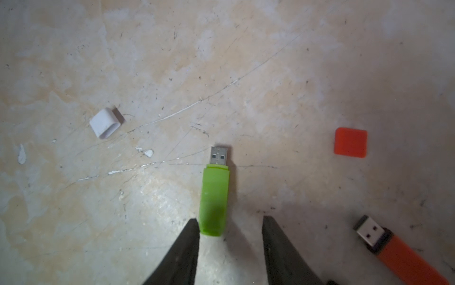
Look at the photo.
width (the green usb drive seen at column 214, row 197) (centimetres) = 1.8
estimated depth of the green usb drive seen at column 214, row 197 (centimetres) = 11.1
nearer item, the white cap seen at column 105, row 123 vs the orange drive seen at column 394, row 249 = orange drive
